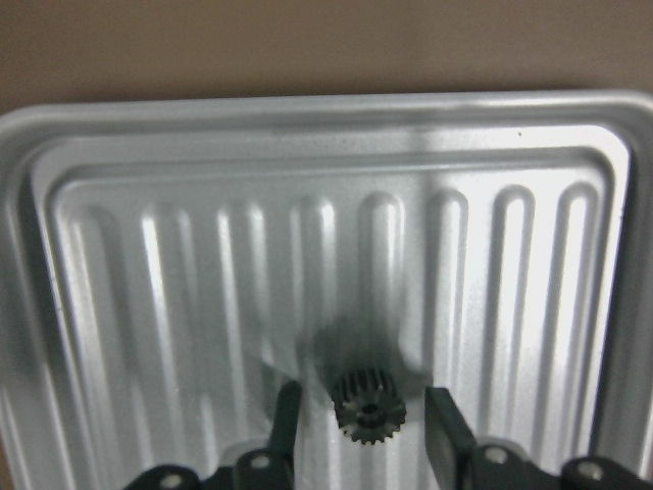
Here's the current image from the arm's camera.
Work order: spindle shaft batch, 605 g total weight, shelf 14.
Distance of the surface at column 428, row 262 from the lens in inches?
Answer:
The surface at column 428, row 262 sits about 5.7 inches away.
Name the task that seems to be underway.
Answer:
picking up a small part
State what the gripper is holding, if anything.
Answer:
nothing; its jaws are open
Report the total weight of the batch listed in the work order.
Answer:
605 g
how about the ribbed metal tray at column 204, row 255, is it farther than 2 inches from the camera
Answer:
Yes.
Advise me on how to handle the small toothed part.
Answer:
Grip it gently around its sides so the teeth aren't damaged.
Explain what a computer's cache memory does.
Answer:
It keeps frequently used data close to the processor so it can be reached faster.
